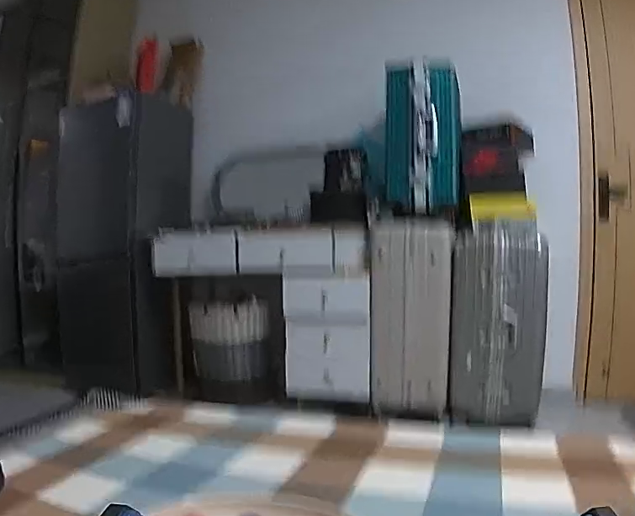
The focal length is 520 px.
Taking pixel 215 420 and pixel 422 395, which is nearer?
pixel 215 420

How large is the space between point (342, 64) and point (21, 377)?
2630 millimetres

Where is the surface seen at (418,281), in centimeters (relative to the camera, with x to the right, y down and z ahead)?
(40.6, 9.1, 206.5)

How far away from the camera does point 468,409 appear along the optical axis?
79.11 inches

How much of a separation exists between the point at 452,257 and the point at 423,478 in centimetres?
166.5

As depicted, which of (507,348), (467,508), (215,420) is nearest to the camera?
(467,508)

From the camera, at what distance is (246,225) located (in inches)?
98.08

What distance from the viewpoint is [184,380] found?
2547mm

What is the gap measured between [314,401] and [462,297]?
0.797 meters

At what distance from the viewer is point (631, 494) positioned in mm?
378

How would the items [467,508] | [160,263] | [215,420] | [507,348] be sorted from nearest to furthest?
[467,508] < [215,420] < [507,348] < [160,263]

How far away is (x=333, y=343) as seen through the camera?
2180 mm

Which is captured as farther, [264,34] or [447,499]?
[264,34]

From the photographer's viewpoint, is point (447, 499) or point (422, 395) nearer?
point (447, 499)

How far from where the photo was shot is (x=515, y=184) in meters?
2.200

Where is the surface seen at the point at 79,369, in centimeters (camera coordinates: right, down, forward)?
(-131.4, 55.2, 257.5)

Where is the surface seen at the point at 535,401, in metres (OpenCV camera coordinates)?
(0.902, 0.568, 1.944)

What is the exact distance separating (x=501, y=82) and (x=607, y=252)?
3.394ft

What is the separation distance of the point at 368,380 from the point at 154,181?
4.776 ft

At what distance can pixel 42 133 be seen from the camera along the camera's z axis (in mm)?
2846

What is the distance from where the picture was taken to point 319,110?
2.746m

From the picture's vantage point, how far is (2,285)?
2.955 m

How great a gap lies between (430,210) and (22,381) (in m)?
2.526
